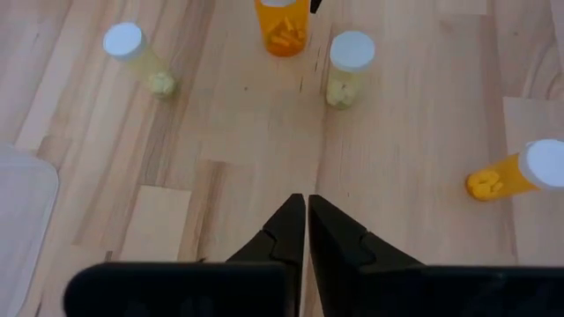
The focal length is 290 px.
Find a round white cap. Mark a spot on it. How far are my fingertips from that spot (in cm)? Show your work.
Where the fingertips would meet: pixel (310, 211), depth ≈ 11.0 cm
Round white cap: pixel (124, 38), depth ≈ 18.6 cm
Ahead = object depth - fingertip depth = 18.6 - 11.0 = 7.6 cm
Right of the fingertips ≈ -11.5 cm
Down from the fingertips ≈ -10.0 cm
Straight-line distance = sqrt(ahead^2 + right^2 + down^2) = sqrt(7.6^2 + (-11.5)^2 + (-10.0)^2) = 17.0 cm
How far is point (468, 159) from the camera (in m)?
0.213
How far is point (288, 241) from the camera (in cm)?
6.9
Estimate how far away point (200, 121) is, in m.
0.234
